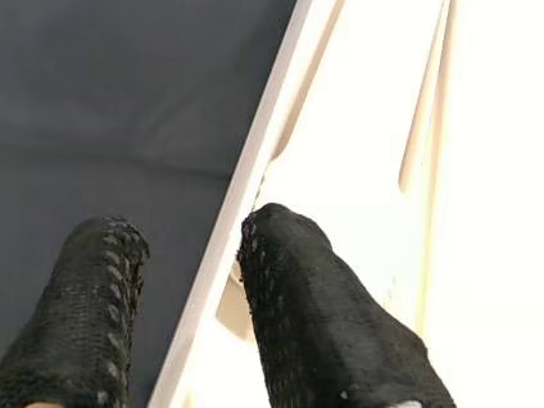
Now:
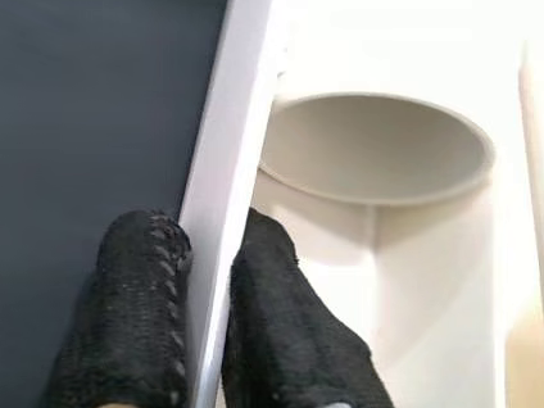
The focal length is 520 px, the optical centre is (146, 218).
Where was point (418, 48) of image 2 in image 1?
[370, 229]
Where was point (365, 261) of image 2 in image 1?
hidden
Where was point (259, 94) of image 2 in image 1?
moved
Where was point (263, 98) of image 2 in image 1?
moved
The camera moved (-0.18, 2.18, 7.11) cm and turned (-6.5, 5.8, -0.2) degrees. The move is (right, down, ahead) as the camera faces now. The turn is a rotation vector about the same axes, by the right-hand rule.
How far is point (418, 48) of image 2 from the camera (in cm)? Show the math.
In image 1: (370, 229)
Lens distortion: small
With the camera's turn undone = (370, 229) rotated by (6.5, -5.8, 0.2) degrees = (311, 171)
Parallax in y = 171 - 48 = 123 px
Pixels from centre = 171 - 218 = -47 px
Depth = (focal length * move down - pixels from centre * move ahead) / parallax = (520 * 2.18 - (-47) * 7.11) / 123 = (1133.6 - (-334.17)) / 123 = 1467.77 / 123 = 11.9 cm
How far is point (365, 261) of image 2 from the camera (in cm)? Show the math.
In image 1: hidden, so can't triangulate
Depth by eye ~ 16.9 cm
